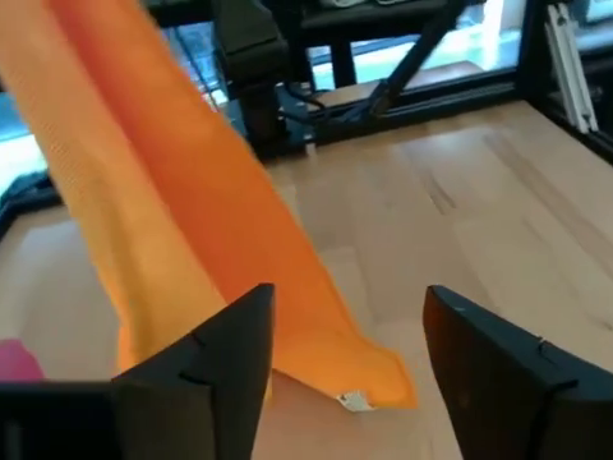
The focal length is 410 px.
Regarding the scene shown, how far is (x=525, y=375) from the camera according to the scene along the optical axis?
62 millimetres

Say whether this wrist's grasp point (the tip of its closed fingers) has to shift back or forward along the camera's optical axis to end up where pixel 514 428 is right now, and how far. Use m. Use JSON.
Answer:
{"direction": "back", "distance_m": 0.044}

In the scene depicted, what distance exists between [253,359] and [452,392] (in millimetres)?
43

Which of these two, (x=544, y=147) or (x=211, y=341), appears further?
(x=544, y=147)

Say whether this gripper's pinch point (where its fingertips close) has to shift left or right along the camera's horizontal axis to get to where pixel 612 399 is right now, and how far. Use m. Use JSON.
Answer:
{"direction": "right", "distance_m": 0.023}

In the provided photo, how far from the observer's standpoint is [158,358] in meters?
0.07

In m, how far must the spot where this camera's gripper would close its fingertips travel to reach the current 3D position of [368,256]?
0.28

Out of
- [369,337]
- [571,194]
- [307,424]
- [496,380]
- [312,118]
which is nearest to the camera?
[496,380]

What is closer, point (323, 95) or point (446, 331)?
point (446, 331)

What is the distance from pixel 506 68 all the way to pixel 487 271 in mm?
358

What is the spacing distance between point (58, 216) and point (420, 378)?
50.2 cm

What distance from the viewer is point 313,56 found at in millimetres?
896

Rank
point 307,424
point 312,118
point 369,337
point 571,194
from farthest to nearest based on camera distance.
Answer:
1. point 312,118
2. point 571,194
3. point 369,337
4. point 307,424

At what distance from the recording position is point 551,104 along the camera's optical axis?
0.52 metres

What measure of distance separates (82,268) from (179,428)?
47.0 cm

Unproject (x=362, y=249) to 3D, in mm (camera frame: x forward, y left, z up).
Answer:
(394, -53, -19)

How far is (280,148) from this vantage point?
546 mm

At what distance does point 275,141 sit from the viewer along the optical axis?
55.1 centimetres

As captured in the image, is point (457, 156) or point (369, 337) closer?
point (369, 337)

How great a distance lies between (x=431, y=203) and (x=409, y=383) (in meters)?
0.21

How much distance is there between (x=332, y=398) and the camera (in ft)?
0.93

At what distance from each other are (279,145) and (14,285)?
1.127ft

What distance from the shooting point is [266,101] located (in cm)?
52.3

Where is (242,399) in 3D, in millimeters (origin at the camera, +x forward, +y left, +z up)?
(71, 11, -29)

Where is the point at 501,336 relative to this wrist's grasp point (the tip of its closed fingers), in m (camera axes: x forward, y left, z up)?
(-0.036, -0.022, 0.001)

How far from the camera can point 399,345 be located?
0.31 meters

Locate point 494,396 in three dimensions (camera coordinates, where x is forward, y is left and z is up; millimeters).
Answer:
(70, -33, -29)
